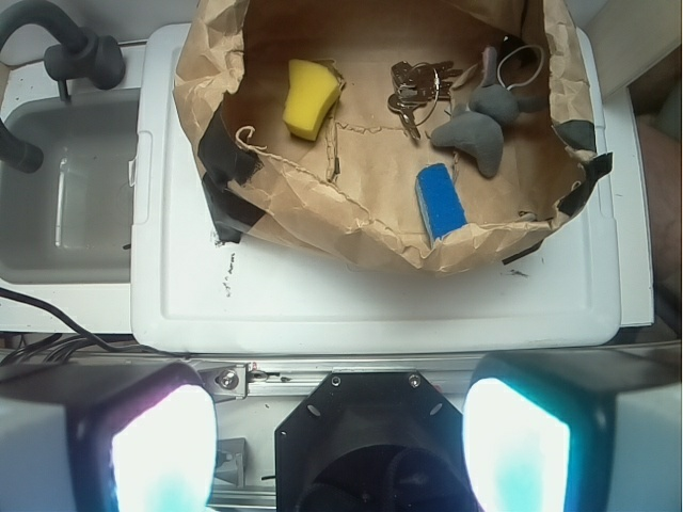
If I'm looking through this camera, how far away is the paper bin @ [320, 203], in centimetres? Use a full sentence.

In this image, the depth of the paper bin @ [320, 203] is roughly 16.9 centimetres.

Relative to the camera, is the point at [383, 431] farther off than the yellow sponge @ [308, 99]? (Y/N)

N

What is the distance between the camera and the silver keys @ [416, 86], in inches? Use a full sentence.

The silver keys @ [416, 86] lies at roughly 11.8 inches from the camera.

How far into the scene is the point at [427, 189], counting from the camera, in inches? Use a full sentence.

The z-distance from the camera to the point at [427, 189] is 10.7 inches.

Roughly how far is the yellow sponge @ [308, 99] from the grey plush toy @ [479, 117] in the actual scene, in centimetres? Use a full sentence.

A straight line from the yellow sponge @ [308, 99] to the grey plush toy @ [479, 117] would be 13.2 centimetres long.

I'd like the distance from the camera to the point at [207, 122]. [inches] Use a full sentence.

Seen from the camera, the point at [207, 122] lies at a depth of 7.0 inches.

